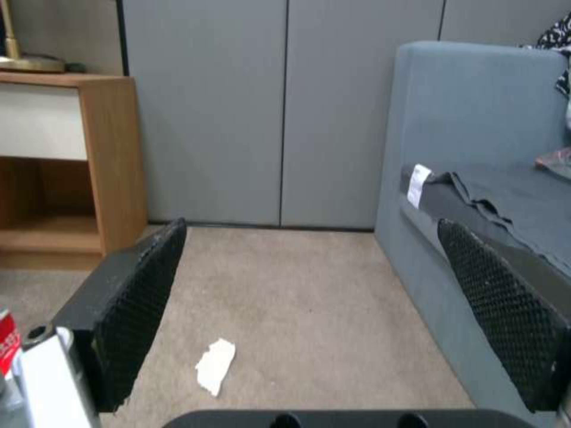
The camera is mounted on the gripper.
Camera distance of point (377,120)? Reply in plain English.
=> The depth is 1.09 metres.
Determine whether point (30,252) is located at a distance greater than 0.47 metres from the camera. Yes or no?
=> yes
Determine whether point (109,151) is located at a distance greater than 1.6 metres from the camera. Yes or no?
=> no
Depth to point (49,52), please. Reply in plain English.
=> Its depth is about 0.92 metres.
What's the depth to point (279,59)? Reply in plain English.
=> Maybe 1.00 metres.
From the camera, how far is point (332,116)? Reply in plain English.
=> Roughly 1.07 metres.
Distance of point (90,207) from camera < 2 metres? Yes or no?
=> yes
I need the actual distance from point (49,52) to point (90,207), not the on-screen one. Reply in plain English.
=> I'd say 0.40 metres.
